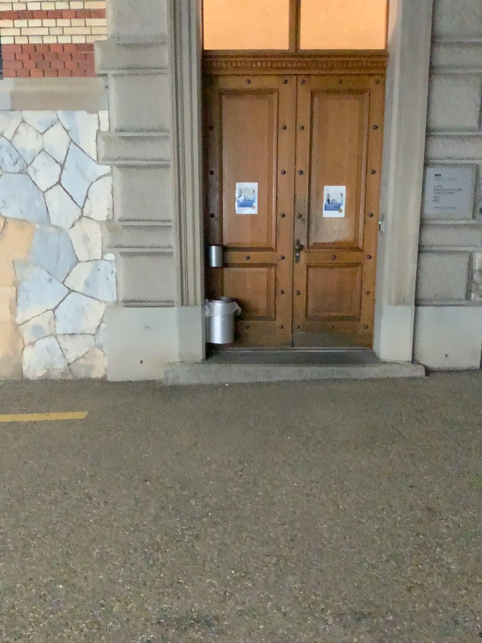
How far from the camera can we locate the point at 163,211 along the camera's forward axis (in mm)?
4844

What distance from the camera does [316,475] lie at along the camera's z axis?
322cm

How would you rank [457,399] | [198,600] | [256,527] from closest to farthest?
[198,600] → [256,527] → [457,399]

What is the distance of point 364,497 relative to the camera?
2957mm

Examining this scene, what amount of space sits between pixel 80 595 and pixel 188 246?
3.19m

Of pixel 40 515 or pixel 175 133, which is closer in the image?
pixel 40 515

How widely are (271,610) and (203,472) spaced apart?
1222 millimetres

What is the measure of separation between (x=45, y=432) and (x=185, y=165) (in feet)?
8.28

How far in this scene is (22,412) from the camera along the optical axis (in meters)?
4.36

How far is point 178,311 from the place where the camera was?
498 centimetres

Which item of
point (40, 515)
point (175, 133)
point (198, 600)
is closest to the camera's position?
point (198, 600)

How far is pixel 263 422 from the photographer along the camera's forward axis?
4051 millimetres

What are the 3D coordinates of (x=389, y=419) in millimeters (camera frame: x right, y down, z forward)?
(1118, 787, 3992)

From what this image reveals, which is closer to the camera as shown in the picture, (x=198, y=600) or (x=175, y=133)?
(x=198, y=600)

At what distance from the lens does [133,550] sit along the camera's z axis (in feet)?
8.41

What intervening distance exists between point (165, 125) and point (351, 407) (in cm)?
296

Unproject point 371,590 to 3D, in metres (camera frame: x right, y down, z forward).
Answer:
(0.56, 1.16, 2.25)

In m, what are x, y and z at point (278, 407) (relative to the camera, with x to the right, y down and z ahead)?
(0.31, 0.75, 4.33)

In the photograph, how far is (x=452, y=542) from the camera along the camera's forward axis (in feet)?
8.31

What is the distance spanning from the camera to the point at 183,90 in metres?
4.63

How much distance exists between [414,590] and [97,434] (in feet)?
8.00

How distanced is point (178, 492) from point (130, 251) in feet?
8.51
